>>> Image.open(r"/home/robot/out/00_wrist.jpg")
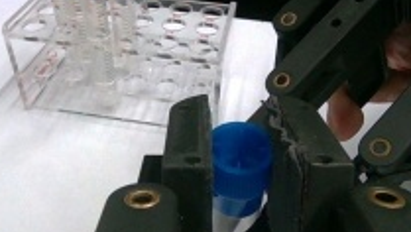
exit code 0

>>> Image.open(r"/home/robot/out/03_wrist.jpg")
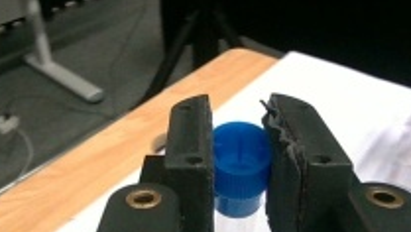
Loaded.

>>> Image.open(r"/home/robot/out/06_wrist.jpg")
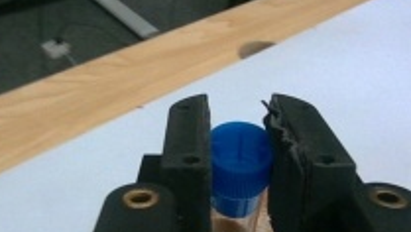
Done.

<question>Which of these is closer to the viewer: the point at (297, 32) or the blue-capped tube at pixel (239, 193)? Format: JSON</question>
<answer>{"estimate": "blue-capped tube at pixel (239, 193)"}</answer>
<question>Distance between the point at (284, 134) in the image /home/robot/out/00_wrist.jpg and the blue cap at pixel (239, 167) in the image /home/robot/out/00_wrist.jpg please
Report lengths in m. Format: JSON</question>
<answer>{"estimate_m": 0.015}</answer>
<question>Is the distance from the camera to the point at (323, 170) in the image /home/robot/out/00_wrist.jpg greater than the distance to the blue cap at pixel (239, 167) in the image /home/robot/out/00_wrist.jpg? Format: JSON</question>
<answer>{"estimate": false}</answer>
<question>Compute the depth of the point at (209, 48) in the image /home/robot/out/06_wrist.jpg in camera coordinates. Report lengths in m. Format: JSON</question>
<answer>{"estimate_m": 0.403}</answer>
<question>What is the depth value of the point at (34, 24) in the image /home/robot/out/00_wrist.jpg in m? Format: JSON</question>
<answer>{"estimate_m": 0.308}</answer>
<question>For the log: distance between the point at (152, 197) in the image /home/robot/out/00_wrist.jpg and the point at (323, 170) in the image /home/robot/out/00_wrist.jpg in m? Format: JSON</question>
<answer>{"estimate_m": 0.030}</answer>
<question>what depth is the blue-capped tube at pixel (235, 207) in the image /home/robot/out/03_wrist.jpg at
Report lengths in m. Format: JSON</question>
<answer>{"estimate_m": 0.094}</answer>
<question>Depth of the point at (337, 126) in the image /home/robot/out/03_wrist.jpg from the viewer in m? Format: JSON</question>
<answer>{"estimate_m": 0.483}</answer>
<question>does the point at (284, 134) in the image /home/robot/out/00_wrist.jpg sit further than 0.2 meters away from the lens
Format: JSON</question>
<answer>{"estimate": false}</answer>
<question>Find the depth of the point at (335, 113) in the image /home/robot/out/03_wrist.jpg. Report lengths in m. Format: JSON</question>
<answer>{"estimate_m": 0.504}</answer>
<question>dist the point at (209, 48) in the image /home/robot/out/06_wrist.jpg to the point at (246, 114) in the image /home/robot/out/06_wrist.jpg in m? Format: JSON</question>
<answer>{"estimate_m": 0.123}</answer>
